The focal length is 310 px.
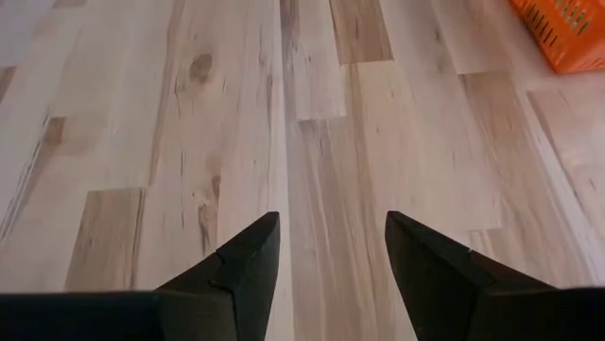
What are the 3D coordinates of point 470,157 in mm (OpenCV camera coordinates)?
(106, -8, 200)

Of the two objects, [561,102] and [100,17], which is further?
[100,17]

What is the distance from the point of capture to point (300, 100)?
0.740 feet

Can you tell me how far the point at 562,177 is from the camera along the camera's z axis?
0.628 feet

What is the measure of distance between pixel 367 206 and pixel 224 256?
129 millimetres

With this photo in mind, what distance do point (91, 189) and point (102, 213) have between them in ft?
0.068

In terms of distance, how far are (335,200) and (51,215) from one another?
18.1 cm

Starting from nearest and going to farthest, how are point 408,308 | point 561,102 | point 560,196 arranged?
point 408,308 < point 560,196 < point 561,102

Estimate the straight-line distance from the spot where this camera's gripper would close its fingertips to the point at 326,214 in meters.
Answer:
0.078

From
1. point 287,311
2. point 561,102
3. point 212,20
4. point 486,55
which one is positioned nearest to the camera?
point 287,311

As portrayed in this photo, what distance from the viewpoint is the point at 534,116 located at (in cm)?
21.2

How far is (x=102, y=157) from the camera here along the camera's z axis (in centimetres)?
21.1

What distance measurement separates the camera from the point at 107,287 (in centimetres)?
17.3

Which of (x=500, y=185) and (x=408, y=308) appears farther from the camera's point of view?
(x=500, y=185)

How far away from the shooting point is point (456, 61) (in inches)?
9.30

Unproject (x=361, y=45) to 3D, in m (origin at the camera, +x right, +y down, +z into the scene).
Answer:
(0.043, -0.101, 0.247)

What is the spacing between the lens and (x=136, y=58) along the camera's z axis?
9.89 inches

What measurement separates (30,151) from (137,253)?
0.393 ft

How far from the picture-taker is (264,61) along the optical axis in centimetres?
24.4

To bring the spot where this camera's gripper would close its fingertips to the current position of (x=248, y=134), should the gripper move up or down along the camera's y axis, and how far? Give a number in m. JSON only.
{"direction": "up", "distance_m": 0.043}

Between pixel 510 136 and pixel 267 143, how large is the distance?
16.5cm

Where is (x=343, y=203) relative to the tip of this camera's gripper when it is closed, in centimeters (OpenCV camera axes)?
(1.1, 0.2, 8.1)

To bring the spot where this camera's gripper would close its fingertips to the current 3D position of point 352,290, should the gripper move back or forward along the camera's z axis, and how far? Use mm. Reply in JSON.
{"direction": "forward", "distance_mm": 59}

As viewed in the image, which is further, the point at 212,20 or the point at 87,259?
the point at 212,20

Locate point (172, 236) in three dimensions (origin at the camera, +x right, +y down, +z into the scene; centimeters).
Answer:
(-8.3, 4.0, 18.5)

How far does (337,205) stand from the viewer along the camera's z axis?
19.0 cm

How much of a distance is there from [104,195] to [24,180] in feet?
0.200
